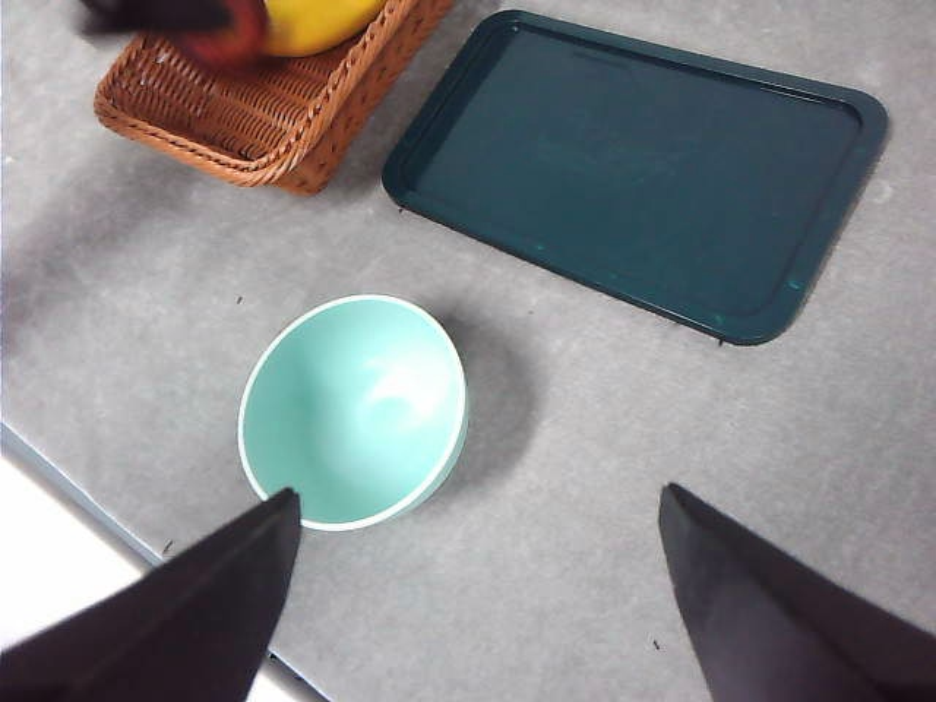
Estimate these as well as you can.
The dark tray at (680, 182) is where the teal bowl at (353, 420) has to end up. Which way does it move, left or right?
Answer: right
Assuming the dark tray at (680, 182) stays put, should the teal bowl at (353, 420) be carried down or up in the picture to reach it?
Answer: up
